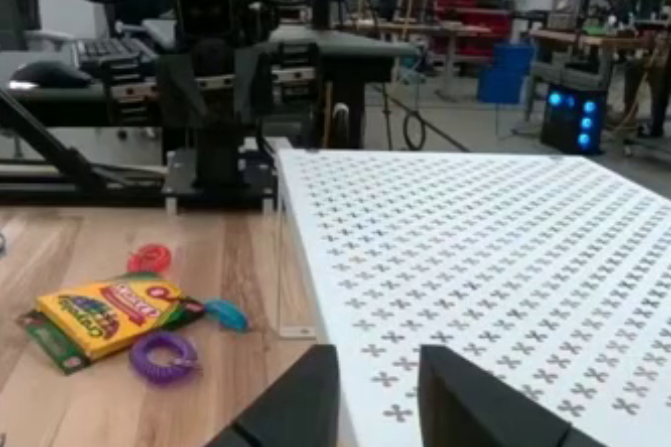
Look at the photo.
**Question:** how far forward must the claw go to be level with the flat crayon box at column 105, row 319
I need it in inches.
**Answer:** ~12.5 inches

**Question:** Relative to the hand, does the flat crayon box at column 105, row 319 fall on the left or right?
**Answer:** left

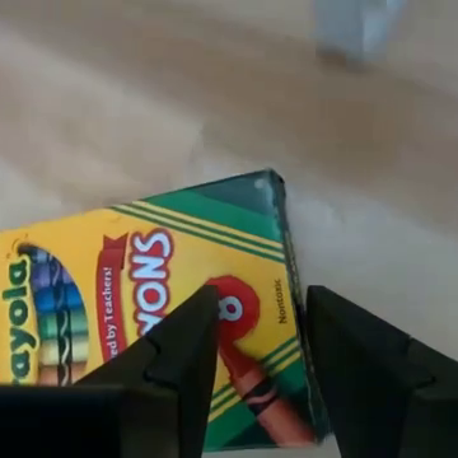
**Question:** Relative to the hand, does the yellow-green crayon box at column 135, row 305 fall on the left or right?
**Answer:** left

